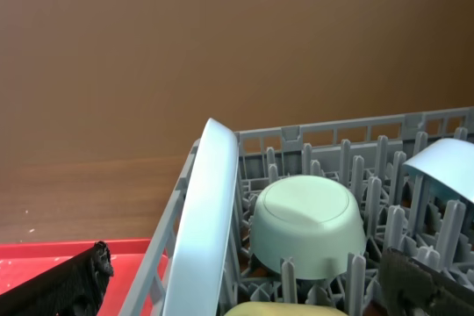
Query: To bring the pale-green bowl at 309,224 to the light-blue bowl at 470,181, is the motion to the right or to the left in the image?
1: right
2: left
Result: 1
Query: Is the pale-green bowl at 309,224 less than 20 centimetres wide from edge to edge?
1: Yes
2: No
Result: 1
